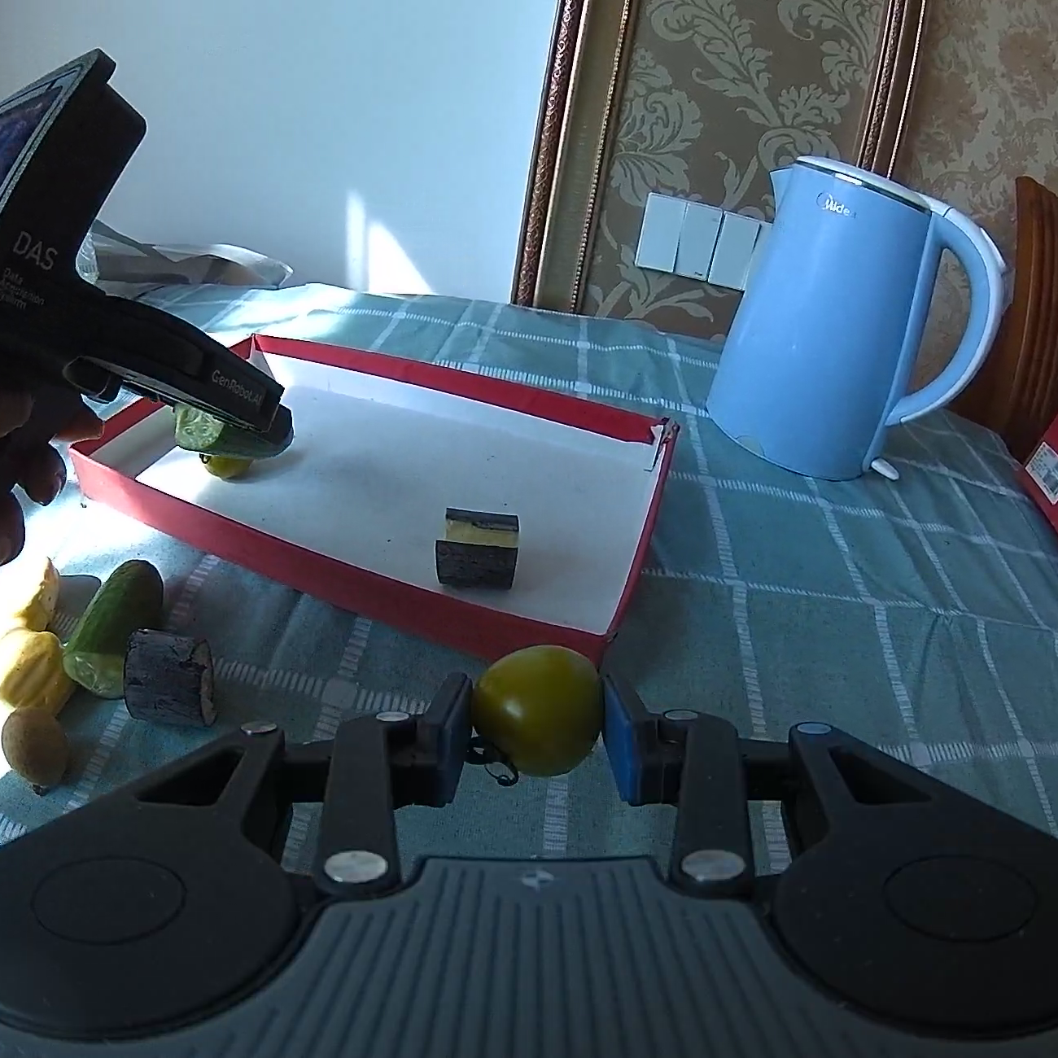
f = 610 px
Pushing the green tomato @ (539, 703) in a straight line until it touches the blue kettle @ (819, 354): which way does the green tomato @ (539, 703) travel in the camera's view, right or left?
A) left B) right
B
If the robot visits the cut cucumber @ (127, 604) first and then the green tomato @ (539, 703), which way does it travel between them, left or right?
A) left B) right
B
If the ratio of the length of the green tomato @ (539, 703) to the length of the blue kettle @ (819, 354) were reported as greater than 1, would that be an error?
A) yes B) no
A
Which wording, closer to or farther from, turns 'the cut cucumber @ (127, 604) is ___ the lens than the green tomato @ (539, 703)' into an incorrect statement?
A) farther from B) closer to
B
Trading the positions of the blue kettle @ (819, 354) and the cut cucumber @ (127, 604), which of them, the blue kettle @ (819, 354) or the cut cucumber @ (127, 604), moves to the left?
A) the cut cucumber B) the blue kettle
B
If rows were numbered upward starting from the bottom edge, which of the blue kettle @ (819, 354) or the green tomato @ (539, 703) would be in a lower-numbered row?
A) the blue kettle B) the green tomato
B
